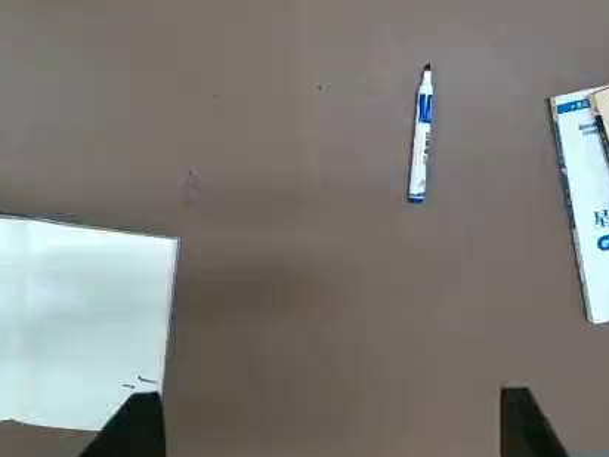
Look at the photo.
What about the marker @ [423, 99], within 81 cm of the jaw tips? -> yes
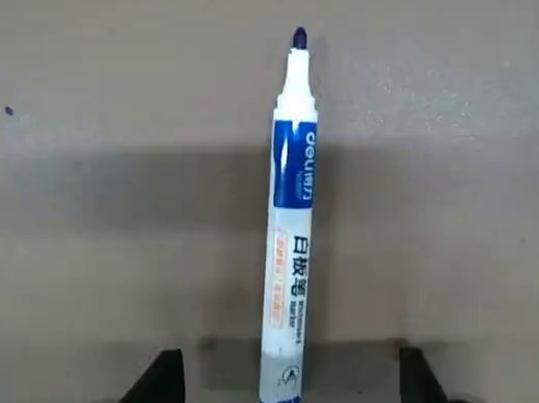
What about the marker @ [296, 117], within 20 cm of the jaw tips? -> yes
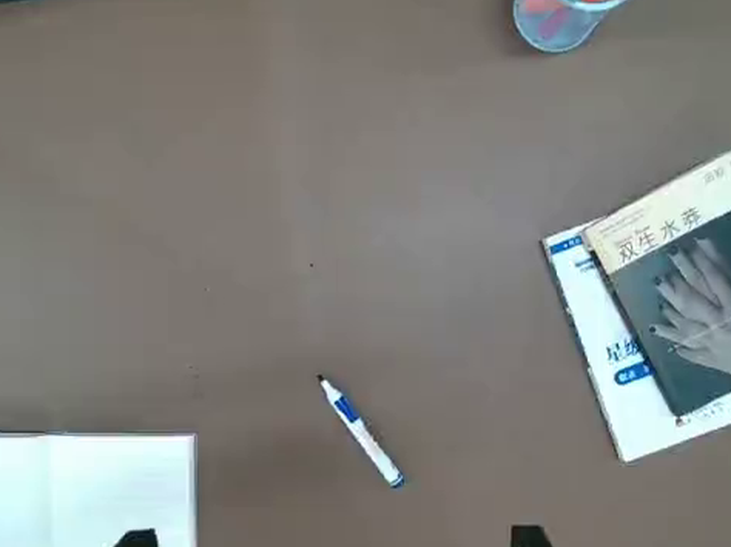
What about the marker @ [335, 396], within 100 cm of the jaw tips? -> yes
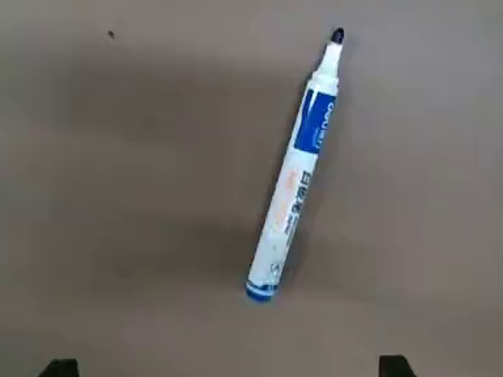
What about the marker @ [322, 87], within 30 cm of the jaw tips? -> yes
